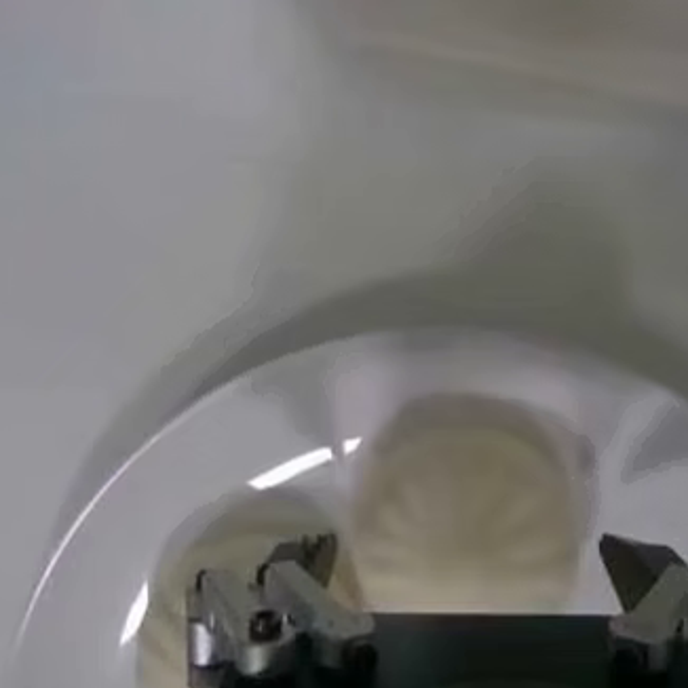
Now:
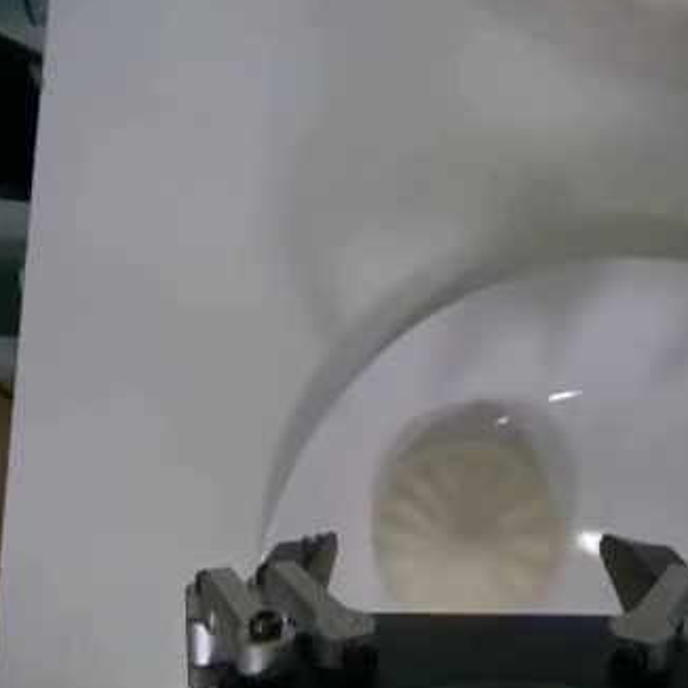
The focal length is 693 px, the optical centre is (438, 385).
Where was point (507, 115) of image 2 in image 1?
[328, 140]
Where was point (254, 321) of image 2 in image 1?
[23, 380]
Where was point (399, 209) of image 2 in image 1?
[197, 251]
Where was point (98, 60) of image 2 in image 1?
out of view
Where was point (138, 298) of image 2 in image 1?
out of view
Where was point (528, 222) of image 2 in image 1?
[350, 271]
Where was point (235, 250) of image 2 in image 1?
[0, 293]
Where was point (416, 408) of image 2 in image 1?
[203, 495]
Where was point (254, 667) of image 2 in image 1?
on the gripper
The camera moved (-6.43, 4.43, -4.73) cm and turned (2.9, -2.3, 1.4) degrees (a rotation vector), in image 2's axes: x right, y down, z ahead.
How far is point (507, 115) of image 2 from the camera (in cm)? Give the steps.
Same point in image 1: (328, 140)
Lens distortion: small
With the camera's turn undone = (328, 140) rotated by (-2.9, 2.3, -1.4) degrees = (353, 182)
Parallax in x = 353 − 507 = -154 px
Pixels from centre = 353 − 438 = -85 px
Depth = (focal length × move right − pixels from centre × move ahead) / parallax = (693 × (-6.43) − (-85) × (-4.73)) / (-154) = (-4455.99 − 402.05) / (-154) = -4858.04 / (-154) = 31.5 cm
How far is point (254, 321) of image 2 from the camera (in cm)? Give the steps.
Same point in image 1: (23, 380)
Lens distortion: small
With the camera's turn undone = (23, 380) rotated by (-2.9, 2.3, -1.4) degrees = (60, 424)
Parallax in x = 60 − 254 = -194 px
Pixels from centre = 60 − 438 = -378 px
Depth = (focal length × move right − pixels from centre × move ahead) / parallax = (693 × (-6.43) − (-378) × (-4.73)) / (-194) = (-4455.99 − 1787.94) / (-194) = -6243.93 / (-194) = 32.2 cm
